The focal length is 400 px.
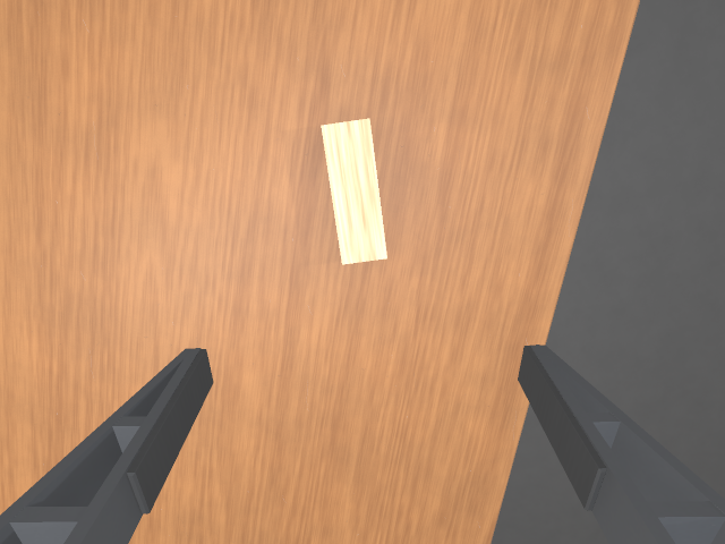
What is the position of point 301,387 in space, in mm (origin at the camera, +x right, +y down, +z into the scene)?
(-53, 100, 352)

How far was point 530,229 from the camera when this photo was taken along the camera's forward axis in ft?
1.060

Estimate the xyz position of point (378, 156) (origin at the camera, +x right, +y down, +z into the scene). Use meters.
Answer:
(0.013, -0.088, 0.311)

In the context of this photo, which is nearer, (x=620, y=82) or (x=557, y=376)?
(x=557, y=376)

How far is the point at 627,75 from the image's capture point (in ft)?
3.070

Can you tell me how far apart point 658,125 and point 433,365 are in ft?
3.231

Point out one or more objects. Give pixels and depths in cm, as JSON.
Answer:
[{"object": "block", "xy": [355, 190], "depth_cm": 29.8}]

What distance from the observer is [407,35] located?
0.959 feet

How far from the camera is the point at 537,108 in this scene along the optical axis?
303 mm

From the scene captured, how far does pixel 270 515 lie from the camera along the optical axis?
0.380 meters

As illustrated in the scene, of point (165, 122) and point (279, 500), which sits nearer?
point (165, 122)

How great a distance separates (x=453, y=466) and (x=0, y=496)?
1.378ft

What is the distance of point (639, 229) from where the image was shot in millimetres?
1013

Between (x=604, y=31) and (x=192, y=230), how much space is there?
342mm

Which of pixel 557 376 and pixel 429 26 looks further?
pixel 429 26

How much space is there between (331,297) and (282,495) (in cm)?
19.7

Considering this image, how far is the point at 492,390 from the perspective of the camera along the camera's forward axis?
13.92 inches

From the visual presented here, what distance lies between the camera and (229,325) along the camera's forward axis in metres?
0.340
